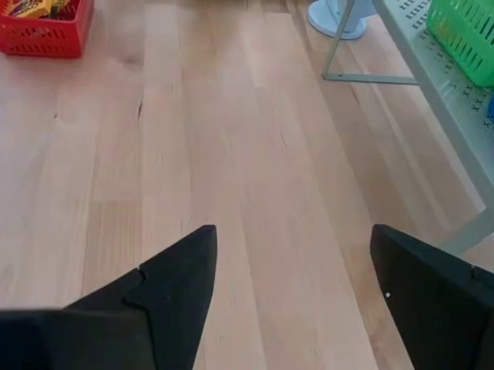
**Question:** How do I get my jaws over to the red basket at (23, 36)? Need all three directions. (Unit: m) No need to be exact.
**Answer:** 0.29 m left, then 0.08 m up, then 0.32 m forward

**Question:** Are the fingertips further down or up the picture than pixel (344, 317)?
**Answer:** up

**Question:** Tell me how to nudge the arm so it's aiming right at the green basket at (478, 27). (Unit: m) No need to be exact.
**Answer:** 0.15 m right, then 0.08 m up

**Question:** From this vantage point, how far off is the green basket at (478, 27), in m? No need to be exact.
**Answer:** roughly 0.25 m

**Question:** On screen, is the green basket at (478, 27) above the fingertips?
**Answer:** yes

